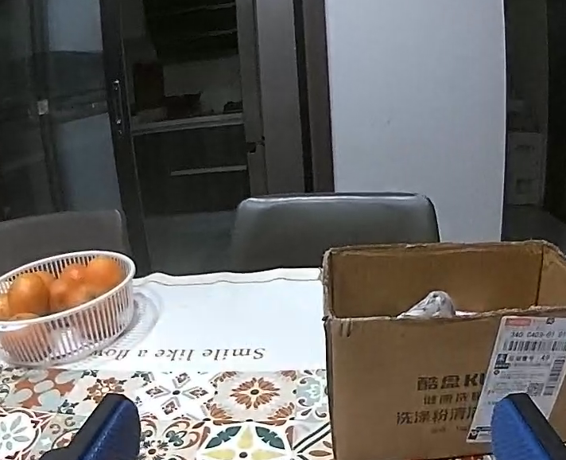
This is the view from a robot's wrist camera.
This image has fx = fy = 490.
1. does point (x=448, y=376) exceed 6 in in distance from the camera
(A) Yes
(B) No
A
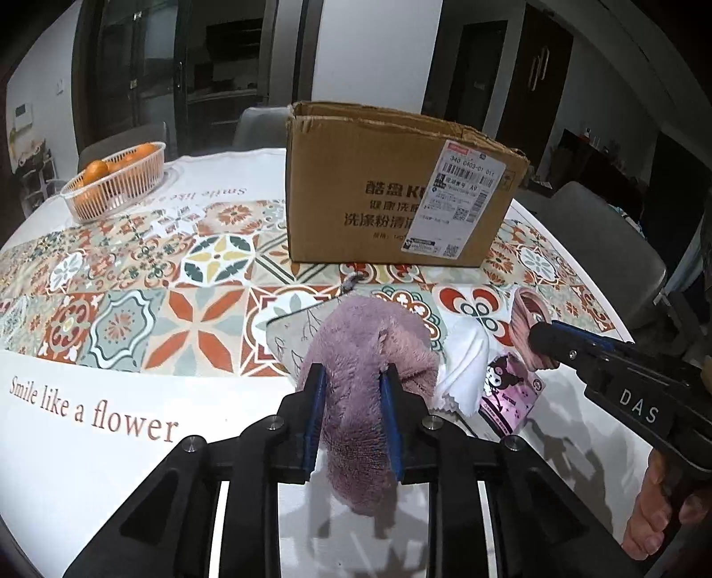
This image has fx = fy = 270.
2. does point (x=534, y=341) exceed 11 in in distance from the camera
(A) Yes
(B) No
B
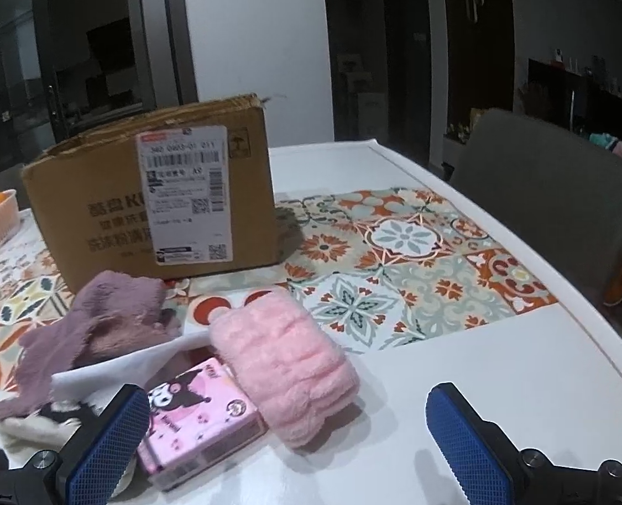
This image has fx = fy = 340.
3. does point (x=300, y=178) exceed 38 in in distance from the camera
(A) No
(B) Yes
A
